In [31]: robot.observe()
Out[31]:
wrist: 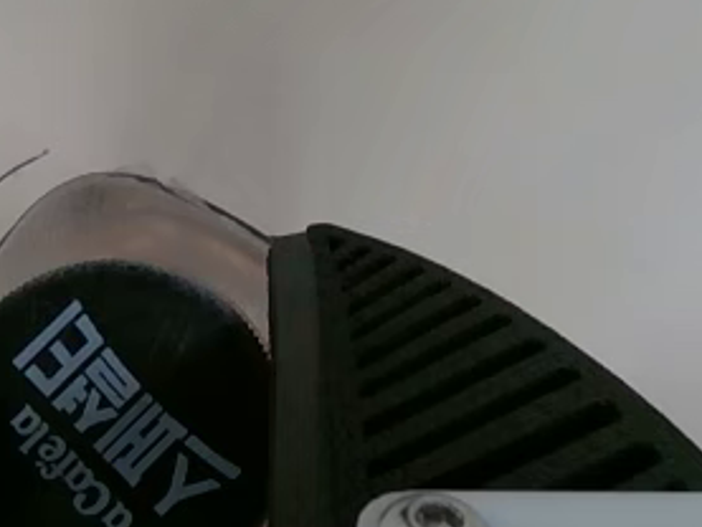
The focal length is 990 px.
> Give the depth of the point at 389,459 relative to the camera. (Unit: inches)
About 3.5 in
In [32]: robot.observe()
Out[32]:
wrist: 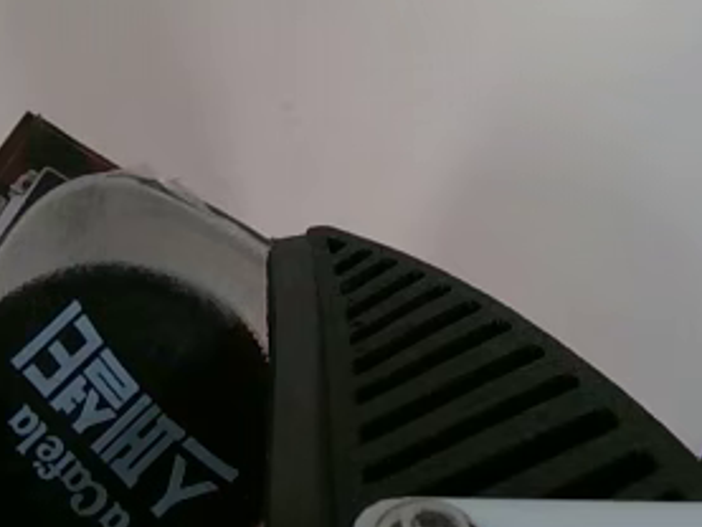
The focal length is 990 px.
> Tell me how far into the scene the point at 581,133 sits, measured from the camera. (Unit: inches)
About 12.5 in
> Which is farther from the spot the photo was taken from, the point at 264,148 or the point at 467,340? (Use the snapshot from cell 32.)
The point at 264,148
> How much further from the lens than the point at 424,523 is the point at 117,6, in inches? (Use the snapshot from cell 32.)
About 8.4 in
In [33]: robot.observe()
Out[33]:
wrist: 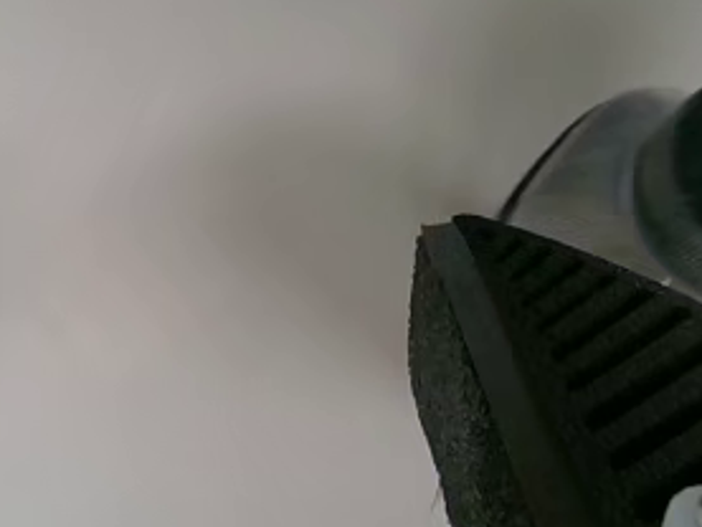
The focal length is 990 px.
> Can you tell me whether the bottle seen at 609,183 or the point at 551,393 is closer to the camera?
The point at 551,393
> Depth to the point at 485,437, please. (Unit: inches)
About 3.8 in
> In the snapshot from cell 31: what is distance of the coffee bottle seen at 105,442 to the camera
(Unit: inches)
About 4.2 in
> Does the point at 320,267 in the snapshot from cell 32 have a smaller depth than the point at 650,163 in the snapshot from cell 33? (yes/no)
Yes
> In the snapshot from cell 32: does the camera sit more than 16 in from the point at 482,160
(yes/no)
No
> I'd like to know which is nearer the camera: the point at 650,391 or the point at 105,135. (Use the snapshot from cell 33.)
The point at 650,391
